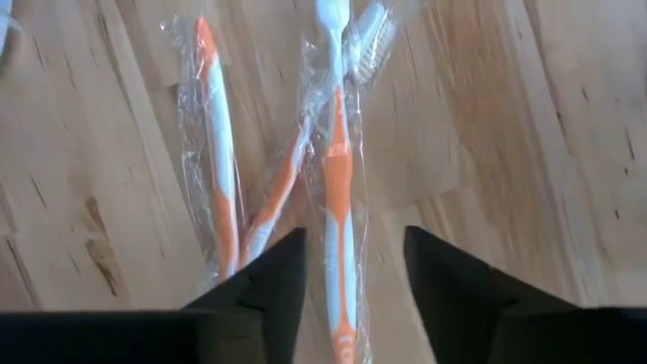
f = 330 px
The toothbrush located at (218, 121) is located 8.7 centimeters from the end effector's fingertips.
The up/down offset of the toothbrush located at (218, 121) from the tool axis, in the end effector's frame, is 2.9 centimeters up.
